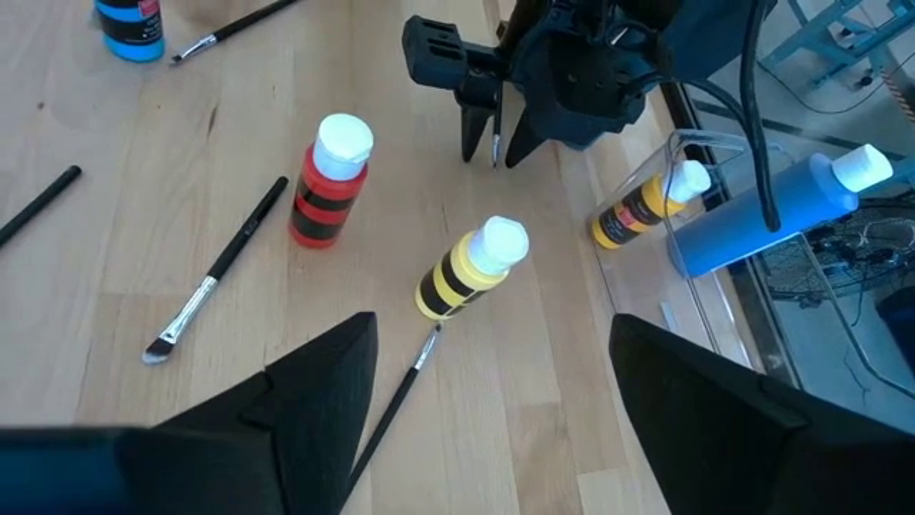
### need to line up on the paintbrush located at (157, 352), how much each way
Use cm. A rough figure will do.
left 16 centimetres, then down 8 centimetres

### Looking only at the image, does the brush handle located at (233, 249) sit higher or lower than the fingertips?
higher

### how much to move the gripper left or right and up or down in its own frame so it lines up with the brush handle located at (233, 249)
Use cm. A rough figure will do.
left 14 centimetres, then down 4 centimetres

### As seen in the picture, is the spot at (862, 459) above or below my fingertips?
below

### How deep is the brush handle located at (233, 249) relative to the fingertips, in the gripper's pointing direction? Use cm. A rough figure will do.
~16 centimetres

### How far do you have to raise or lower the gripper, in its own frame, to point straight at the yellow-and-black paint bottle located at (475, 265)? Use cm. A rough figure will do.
down 4 centimetres

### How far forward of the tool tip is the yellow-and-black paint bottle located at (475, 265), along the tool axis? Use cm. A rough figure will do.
~14 centimetres

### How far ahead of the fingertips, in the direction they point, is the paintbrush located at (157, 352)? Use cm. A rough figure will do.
~11 centimetres

